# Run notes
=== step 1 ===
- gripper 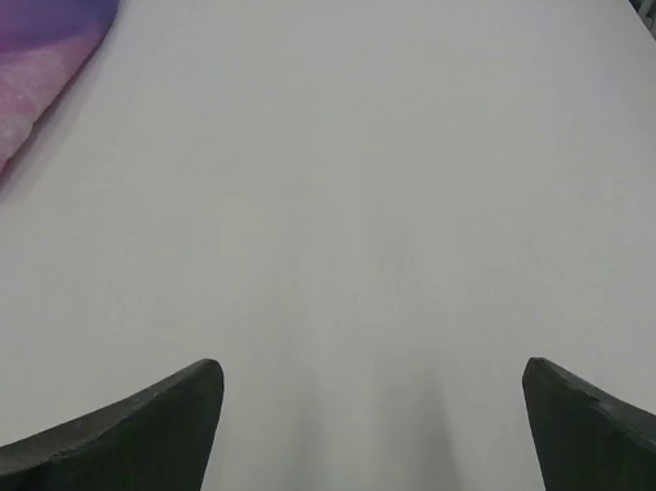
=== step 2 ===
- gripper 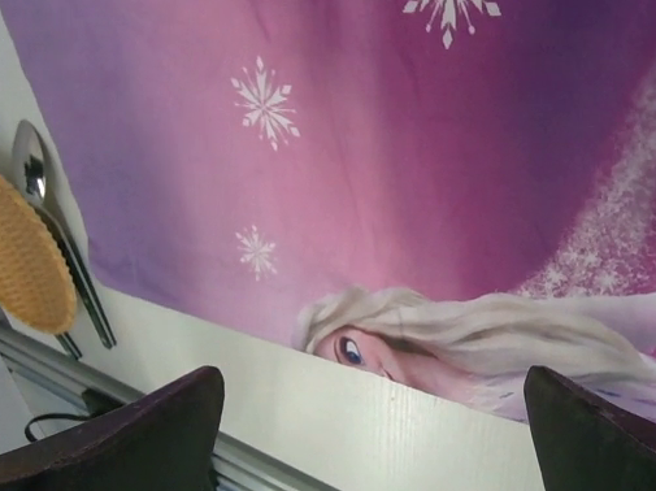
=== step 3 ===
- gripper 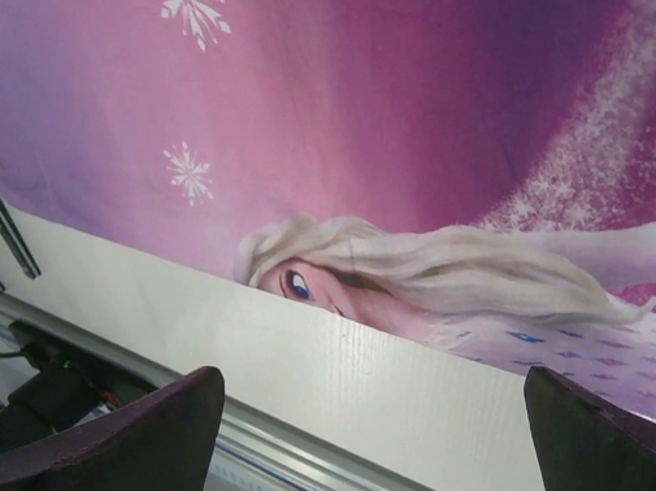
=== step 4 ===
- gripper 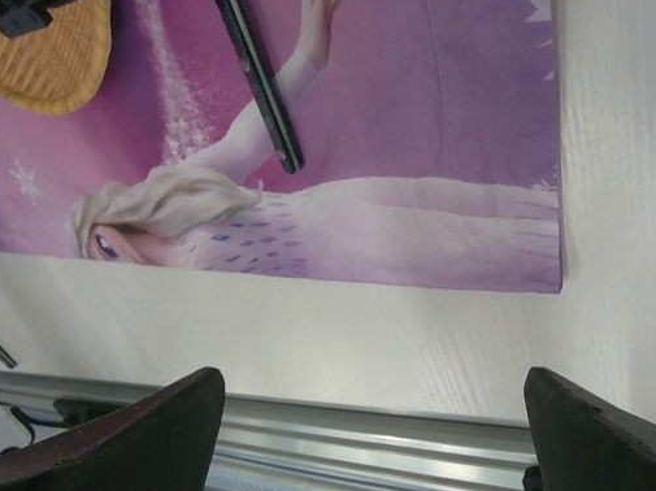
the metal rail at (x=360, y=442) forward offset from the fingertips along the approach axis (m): 0.10
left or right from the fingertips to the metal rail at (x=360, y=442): left
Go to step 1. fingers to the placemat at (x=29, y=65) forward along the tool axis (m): 0.24
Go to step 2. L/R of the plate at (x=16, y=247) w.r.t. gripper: left
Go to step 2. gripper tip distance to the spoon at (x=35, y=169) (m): 0.38
